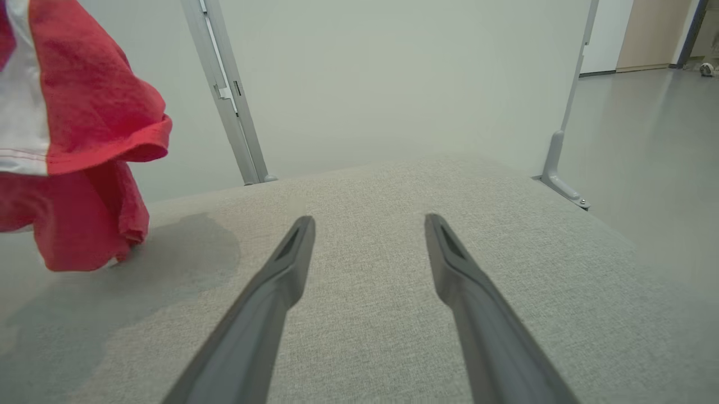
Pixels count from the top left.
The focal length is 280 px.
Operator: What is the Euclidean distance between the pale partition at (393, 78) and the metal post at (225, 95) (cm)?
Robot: 43.2 cm
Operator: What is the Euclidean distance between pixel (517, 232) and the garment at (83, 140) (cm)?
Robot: 39.4 cm
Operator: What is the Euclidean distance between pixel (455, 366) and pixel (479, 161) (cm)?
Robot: 37.3 cm
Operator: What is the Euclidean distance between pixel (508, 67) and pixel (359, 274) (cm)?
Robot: 79.6 cm
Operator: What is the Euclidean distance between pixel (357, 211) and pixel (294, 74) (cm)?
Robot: 50.1 cm
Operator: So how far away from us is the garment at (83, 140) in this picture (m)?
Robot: 0.191 m
